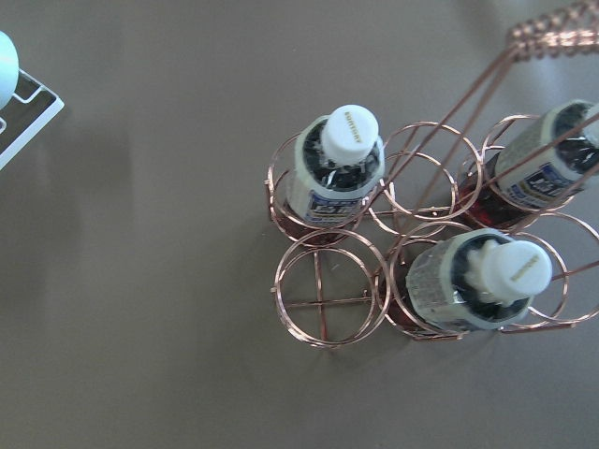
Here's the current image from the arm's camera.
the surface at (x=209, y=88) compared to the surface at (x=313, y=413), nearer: surface at (x=313, y=413)
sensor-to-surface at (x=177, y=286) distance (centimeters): 43.0
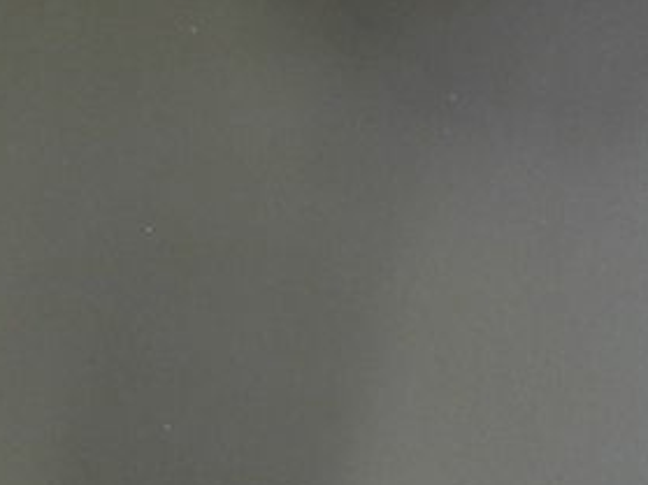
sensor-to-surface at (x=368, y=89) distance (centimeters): 35.9
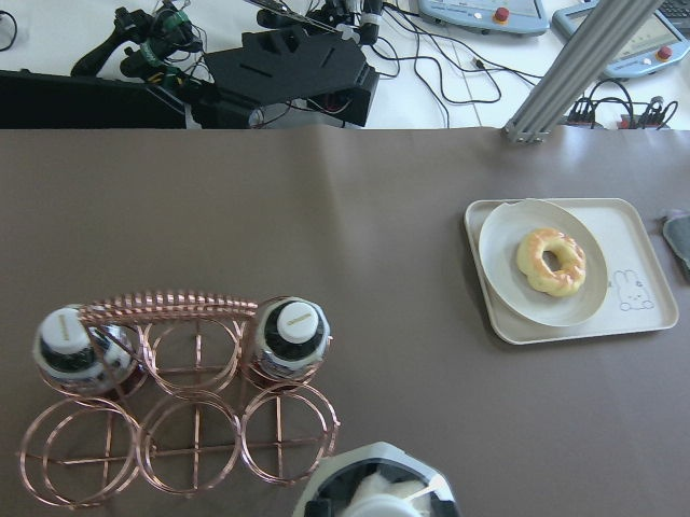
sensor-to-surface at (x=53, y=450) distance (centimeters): 50.4
